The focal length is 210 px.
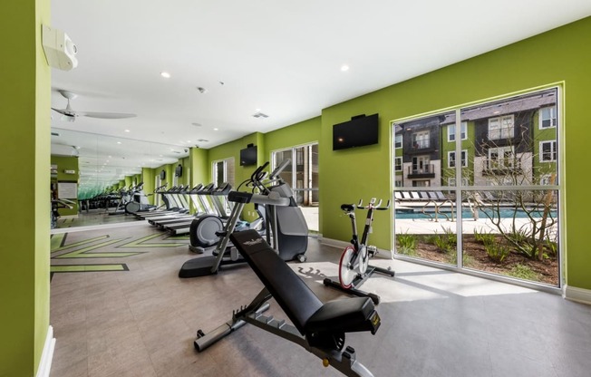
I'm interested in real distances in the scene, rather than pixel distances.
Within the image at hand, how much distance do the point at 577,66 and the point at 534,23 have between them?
0.69 meters

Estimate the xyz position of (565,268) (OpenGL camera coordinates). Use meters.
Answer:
(3.22, -0.96, -2.56)

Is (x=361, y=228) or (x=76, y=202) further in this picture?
(x=76, y=202)

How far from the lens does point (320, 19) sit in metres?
2.45

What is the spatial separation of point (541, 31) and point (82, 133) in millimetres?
10557

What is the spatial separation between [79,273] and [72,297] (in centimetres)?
96

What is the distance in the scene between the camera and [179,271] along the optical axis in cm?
311

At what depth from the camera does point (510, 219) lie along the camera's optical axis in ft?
10.5

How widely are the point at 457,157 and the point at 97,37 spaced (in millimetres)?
5341

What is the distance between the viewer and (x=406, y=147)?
4.18 m

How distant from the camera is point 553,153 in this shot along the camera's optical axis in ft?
9.10

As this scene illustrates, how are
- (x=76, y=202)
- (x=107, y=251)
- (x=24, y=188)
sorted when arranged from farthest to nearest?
(x=76, y=202) → (x=107, y=251) → (x=24, y=188)

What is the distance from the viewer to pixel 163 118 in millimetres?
5633

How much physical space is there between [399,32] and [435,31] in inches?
17.2

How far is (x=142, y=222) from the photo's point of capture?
7508mm

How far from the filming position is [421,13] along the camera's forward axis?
7.72 feet

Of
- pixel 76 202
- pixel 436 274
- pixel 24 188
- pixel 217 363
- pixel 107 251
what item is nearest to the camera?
pixel 24 188

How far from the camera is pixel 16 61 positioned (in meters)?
1.19

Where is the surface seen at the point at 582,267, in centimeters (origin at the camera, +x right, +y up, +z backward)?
(322, -89, -240)

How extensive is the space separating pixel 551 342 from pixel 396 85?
385 centimetres

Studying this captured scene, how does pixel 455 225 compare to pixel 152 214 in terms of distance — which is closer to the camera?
pixel 455 225

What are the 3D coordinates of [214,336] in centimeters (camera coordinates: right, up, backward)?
(-65, -119, -172)

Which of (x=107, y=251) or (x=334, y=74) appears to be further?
(x=107, y=251)
